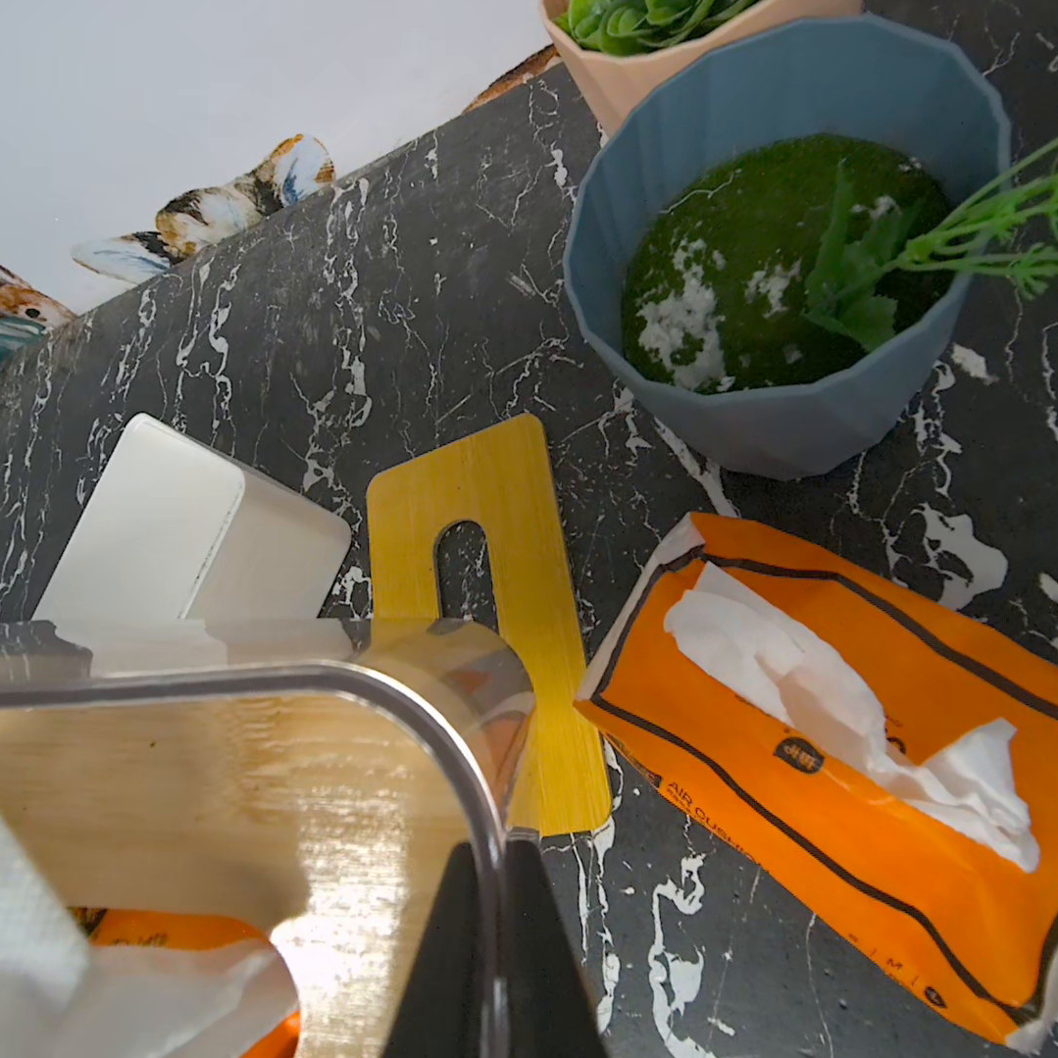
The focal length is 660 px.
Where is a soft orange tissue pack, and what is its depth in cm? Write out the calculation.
Pixel: (908, 653)
Opposite edges: (792, 894), (953, 612)
Size in the image = √((953 - 792)² + (894 - 612)²) = 325 px
Actual size ≈ 10.2 cm
Distance from the camera = focal length × actual size / size in the image = 660 × 10.2 / 325 = 20.7 cm
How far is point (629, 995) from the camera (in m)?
0.284
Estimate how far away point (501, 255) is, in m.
0.436
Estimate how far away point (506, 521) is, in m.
0.378
